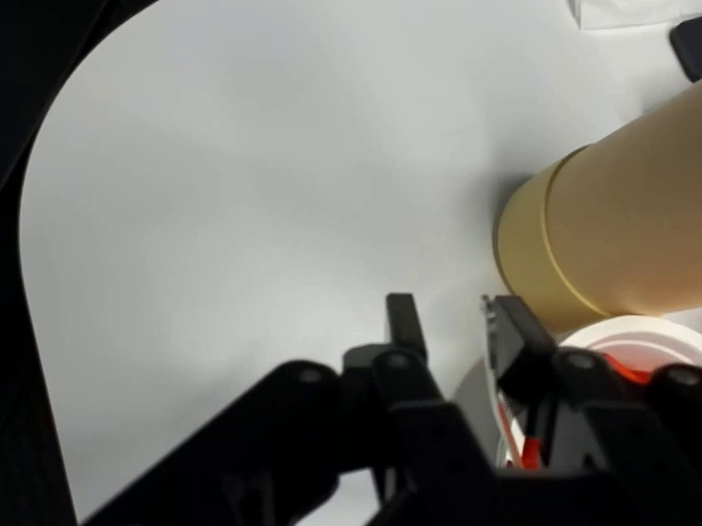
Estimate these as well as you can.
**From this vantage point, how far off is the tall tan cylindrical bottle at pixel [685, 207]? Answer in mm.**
223 mm

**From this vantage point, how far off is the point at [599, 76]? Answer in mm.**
392 mm

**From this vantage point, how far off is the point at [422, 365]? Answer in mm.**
128 mm

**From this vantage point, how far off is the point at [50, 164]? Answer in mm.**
279 mm

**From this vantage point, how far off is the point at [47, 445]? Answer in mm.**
258 mm

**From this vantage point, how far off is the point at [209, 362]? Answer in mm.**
281 mm

